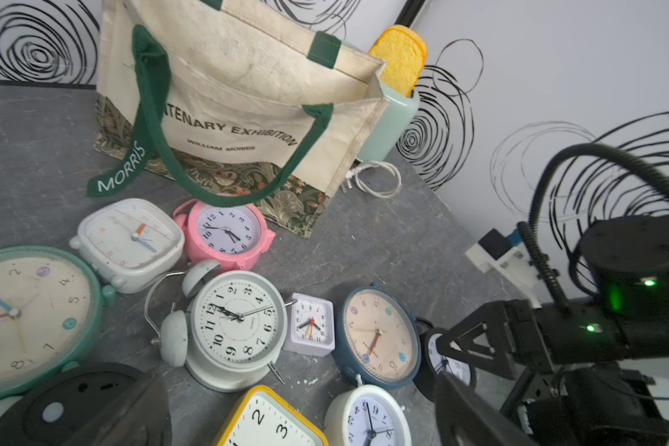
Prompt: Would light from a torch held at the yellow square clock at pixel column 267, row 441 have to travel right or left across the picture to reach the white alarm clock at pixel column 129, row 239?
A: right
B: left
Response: B

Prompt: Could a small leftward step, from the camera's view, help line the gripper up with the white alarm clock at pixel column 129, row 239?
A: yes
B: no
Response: A

